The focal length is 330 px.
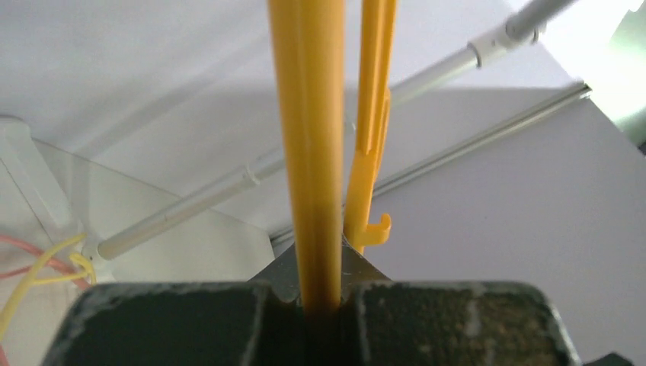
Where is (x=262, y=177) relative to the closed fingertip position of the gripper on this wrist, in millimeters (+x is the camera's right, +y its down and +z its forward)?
(-64, -25, 196)

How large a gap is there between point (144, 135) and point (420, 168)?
69.3 centimetres

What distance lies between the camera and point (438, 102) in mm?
689

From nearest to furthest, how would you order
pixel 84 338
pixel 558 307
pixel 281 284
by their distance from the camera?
pixel 84 338
pixel 281 284
pixel 558 307

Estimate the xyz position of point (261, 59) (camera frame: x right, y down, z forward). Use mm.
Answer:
(-84, -168, 437)

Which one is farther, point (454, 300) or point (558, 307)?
point (558, 307)

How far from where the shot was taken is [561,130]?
2.782ft

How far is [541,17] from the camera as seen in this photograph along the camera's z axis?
23.2 centimetres

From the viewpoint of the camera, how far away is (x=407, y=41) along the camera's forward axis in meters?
0.508

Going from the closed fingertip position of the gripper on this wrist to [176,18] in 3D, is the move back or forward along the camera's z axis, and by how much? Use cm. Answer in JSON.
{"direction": "forward", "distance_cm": 20.4}

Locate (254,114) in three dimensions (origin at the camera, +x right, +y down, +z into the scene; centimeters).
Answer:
(-11.2, -11.1, 52.4)

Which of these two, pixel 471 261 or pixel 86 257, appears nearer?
pixel 86 257

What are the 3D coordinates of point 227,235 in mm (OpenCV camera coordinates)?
(-222, 116, 745)

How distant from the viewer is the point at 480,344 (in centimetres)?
3.1

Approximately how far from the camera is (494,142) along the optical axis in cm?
89.1

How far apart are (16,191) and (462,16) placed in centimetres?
63.9

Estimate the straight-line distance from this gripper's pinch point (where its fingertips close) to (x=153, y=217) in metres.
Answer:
0.292

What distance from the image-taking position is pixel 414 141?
2.633 ft

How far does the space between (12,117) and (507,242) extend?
943mm

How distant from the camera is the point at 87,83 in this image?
380mm

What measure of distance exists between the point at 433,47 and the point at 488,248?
0.520 meters

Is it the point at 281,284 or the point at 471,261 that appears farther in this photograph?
the point at 471,261

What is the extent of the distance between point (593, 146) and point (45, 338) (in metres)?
1.098

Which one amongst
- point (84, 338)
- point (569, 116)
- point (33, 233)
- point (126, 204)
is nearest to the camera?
point (84, 338)

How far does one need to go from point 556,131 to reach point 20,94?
106.7 centimetres

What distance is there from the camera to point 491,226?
2.694 feet

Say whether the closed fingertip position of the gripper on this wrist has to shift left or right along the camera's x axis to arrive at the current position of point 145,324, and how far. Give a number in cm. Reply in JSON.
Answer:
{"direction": "left", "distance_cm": 1.6}
